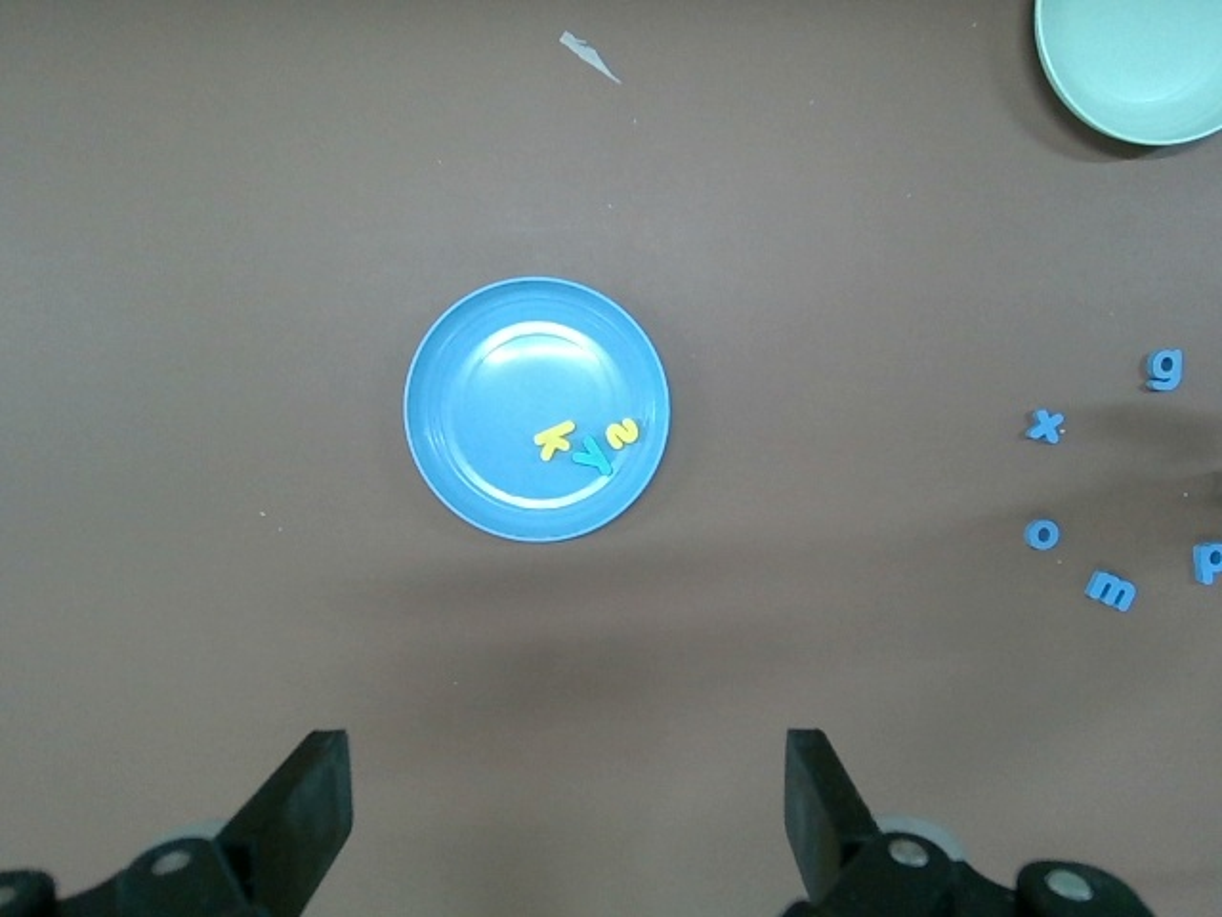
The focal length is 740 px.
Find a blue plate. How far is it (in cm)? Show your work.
Pixel: (537, 400)
Edges: (405, 409), (669, 409)
Apparent size = 669 - 405 = 264 px
Actual size ≈ 19.7 cm
Distance = focal length * actual size / apparent size = 740 * 19.7 / 264 = 55.2 cm
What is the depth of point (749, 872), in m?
0.626
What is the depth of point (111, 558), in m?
0.576
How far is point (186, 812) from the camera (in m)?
0.600
